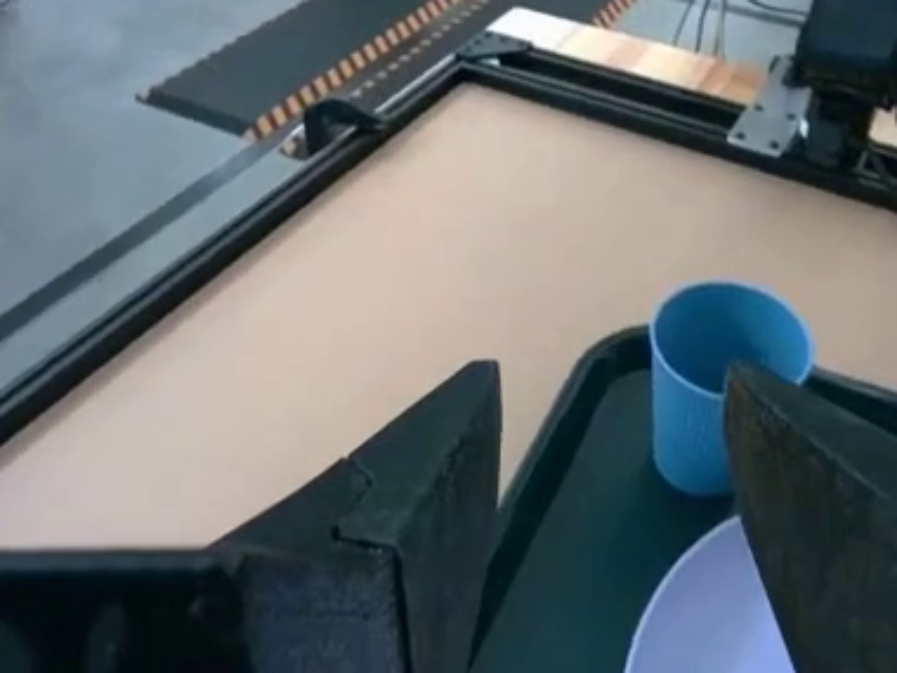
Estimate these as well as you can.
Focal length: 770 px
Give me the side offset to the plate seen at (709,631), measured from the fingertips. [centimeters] 7.2 cm to the right.
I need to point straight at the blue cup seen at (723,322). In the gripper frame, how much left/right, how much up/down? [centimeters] 9.7 cm to the right, then 13.9 cm down.
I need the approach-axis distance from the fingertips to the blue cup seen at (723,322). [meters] About 0.329 m.
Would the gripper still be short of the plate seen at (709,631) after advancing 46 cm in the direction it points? No.
